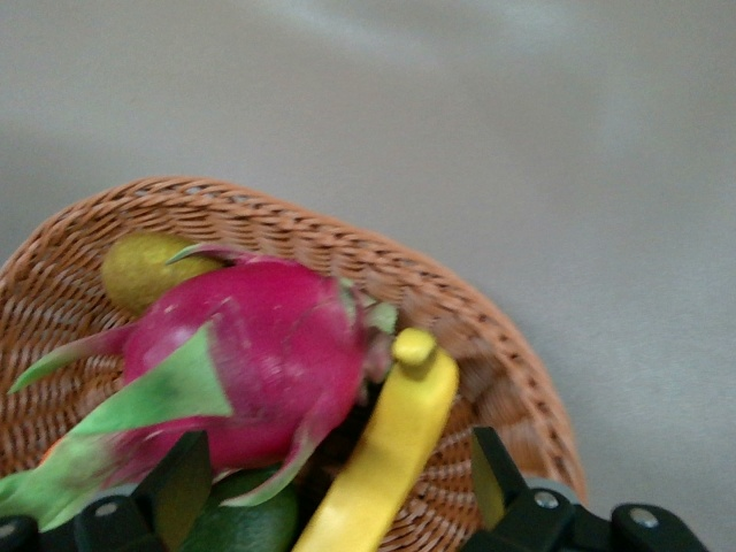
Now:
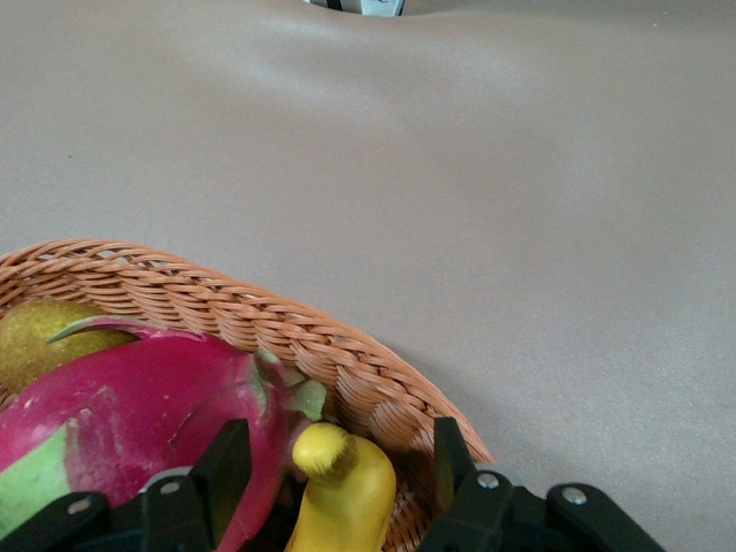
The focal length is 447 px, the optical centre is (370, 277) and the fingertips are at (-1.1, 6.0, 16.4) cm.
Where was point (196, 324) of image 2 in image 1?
[273, 253]
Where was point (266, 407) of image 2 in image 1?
[355, 319]
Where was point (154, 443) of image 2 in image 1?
[273, 342]
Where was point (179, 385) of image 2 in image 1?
[285, 299]
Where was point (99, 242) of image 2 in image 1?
[187, 179]
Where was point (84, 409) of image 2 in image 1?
[216, 314]
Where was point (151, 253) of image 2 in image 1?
[235, 189]
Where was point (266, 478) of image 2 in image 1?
[352, 378]
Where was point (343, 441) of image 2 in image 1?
[433, 340]
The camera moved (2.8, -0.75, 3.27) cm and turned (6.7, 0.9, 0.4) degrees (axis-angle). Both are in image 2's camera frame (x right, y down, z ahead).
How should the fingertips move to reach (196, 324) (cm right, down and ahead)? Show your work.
Same point in image 1: (273, 253)
Lens distortion: small
Corrected for the turn = (273, 253) rotated by (-6.7, -0.9, -0.4) degrees = (266, 306)
Disparity in x = 266 - 196 = 70 px
Pixels from centre = 266 - 370 = -104 px
Depth = (focal length · move right - pixels from centre · move ahead) / disparity = (447 · 2.8 - (-104) · 3.27) / 70 = (1251.6 - (-340.08)) / 70 = 1591.68 / 70 = 22.7 cm
Right of the camera = (x - centre x) · depth / focal length = (196 - 370) · 22.7 / 447 = -8.8 cm
Down from the camera = (y - centre y) · depth / focal length = (324 - 277) · 22.7 / 447 = 2.4 cm
From the fingertips = (right, down, depth) - fingertips = (-8.8, 2.4, 22.7) - (-1.1, 6.0, 16.4) = (-7.7, -3.6, 6.3) cm
If I closed now, would that point be between the fingertips? no
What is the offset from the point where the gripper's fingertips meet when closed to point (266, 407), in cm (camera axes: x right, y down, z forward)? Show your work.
Same point in image 1: (355, 319)
Lens distortion: small
Corrected for the turn = (355, 319) rotated by (-6.7, -0.9, -0.4) degrees = (348, 373)
Disparity in x = 348 - 266 = 82 px
Pixels from centre = 348 - 370 = -22 px
Depth = (focal length · move right - pixels from centre · move ahead) / disparity = (447 · 2.8 - (-22) · 3.27) / 82 = (1251.6 - (-71.94)) / 82 = 1323.54 / 82 = 16.1 cm
Right of the camera = (x - centre x) · depth / focal length = (266 - 370) · 16.1 / 447 = -3.7 cm
Down from the camera = (y - centre y) · depth / focal length = (407 - 277) · 16.1 / 447 = 4.7 cm
From the fingertips = (right, down, depth) - fingertips = (-3.7, 4.7, 16.1) - (-1.1, 6.0, 16.4) = (-2.6, -1.3, -0.3) cm
If I closed now, would that point be between the fingertips? maybe
